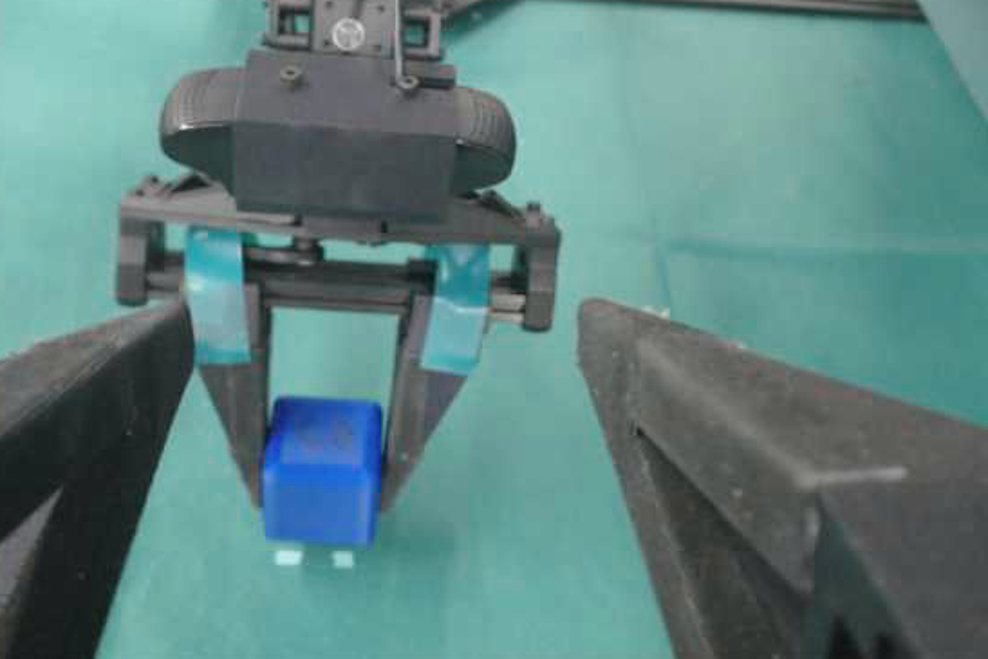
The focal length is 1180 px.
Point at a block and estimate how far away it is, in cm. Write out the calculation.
Pixel: (322, 472)
Edges: (318, 545), (325, 399)
Apparent size = sqrt((325 - 318)**2 + (545 - 399)**2) = 146 px
Physical size ~ 4.7 cm
Distance from the camera = focal length * physical size / apparent size = 1180 * 4.7 / 146 = 38.0 cm
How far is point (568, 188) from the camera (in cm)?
60.8
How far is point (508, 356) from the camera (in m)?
0.52
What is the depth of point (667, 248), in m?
0.58
